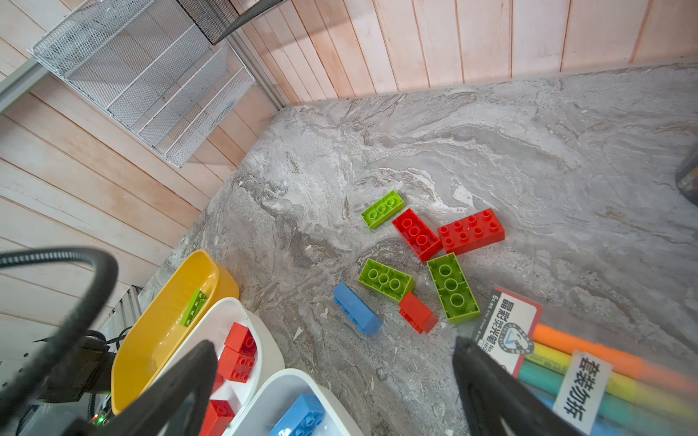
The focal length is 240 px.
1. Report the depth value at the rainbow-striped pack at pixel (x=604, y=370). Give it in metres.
0.182 m.
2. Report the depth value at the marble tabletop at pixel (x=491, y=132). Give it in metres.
0.363 m.
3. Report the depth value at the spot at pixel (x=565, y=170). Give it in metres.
0.283 m.
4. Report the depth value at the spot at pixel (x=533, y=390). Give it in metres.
0.197 m.
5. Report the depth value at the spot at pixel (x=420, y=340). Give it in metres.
0.270 m.
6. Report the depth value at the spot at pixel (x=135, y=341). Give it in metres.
0.477 m.
